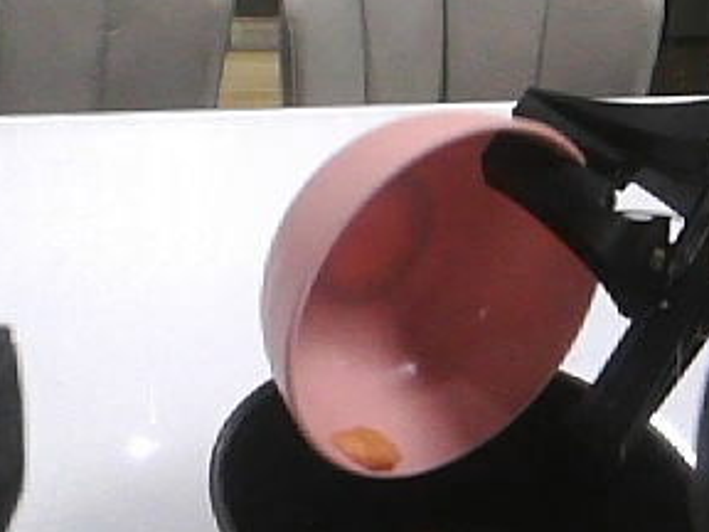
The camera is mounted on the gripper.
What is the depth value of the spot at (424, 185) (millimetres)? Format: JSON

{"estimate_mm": 429}

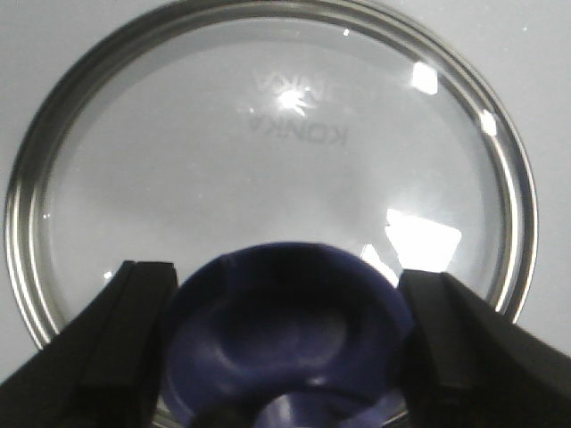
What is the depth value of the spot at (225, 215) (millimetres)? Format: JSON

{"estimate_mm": 156}

